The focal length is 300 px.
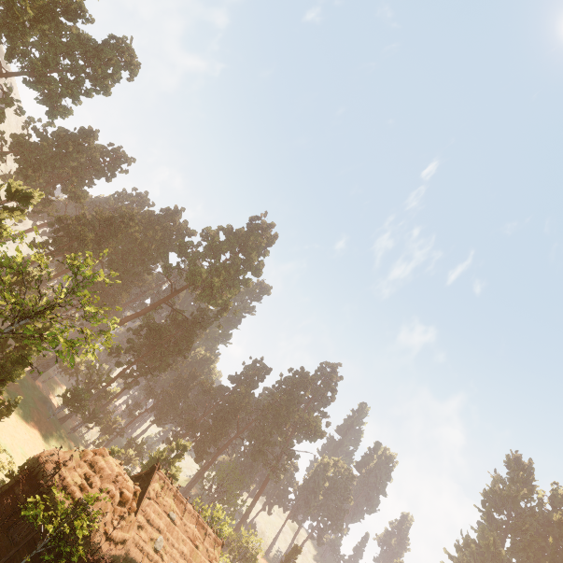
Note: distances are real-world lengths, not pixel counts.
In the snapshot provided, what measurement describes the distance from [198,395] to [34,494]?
2057 inches

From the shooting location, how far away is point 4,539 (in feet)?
55.6

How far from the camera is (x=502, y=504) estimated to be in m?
75.7

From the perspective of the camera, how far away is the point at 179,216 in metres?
67.6

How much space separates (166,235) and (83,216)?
17.1m

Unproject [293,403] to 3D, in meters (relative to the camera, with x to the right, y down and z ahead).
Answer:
(2.97, 29.46, 71.87)

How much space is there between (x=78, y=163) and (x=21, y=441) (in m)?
41.3

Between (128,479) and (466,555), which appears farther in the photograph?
(466,555)

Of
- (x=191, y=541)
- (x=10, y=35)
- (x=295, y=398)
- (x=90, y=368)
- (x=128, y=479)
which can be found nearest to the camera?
(x=128, y=479)

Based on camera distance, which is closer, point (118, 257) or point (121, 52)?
point (121, 52)

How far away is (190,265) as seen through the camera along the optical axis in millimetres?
60606

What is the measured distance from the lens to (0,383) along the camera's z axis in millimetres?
23621

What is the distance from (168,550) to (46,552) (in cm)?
1230

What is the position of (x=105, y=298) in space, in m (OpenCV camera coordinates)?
(-36.00, 3.46, 61.53)

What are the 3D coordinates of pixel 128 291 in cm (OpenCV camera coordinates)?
(-3192, 215, 6254)

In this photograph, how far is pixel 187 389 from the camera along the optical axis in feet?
221

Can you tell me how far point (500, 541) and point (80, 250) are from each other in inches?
4422

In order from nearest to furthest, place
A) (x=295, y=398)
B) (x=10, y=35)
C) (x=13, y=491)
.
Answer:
1. (x=13, y=491)
2. (x=10, y=35)
3. (x=295, y=398)

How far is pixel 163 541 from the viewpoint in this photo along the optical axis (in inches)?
973

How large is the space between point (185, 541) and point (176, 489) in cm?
409

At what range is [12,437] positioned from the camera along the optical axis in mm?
30464

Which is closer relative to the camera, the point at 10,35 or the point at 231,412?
the point at 10,35

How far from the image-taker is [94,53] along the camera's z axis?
3846 centimetres
